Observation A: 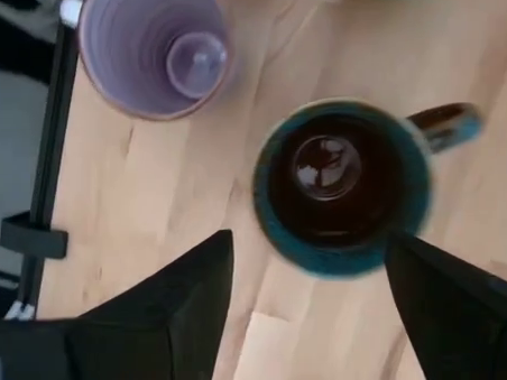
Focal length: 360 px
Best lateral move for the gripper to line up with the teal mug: right.
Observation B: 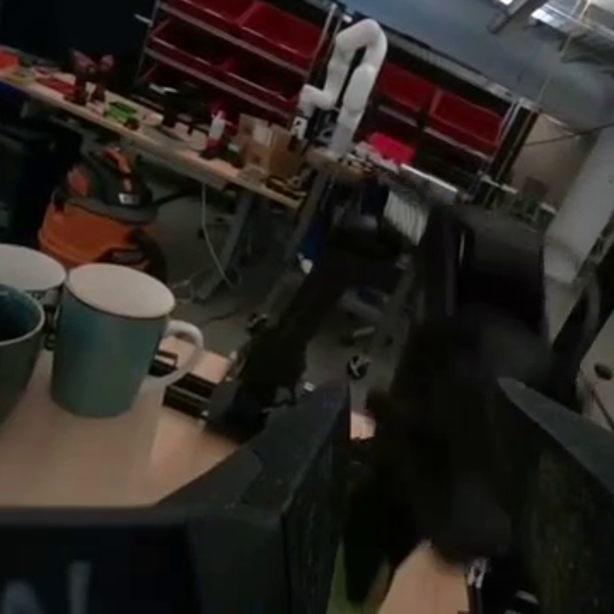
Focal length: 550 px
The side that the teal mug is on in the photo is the left.
